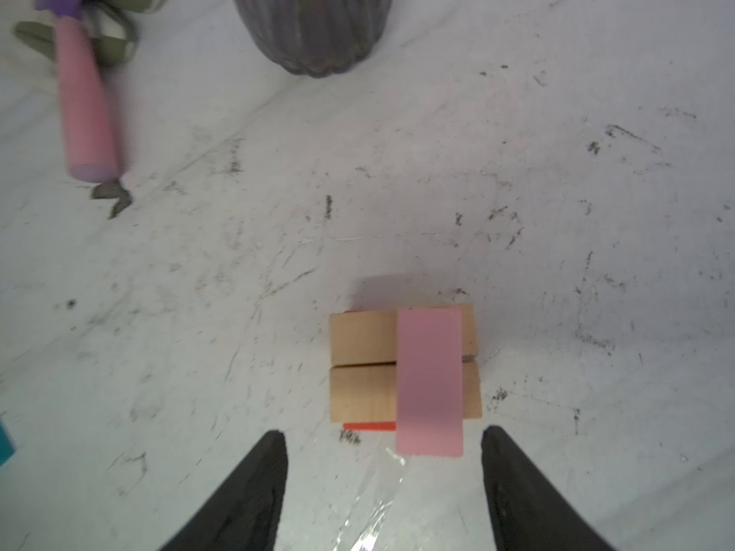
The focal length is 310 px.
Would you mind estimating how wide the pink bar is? 0.029 m
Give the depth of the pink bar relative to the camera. 0.145 m
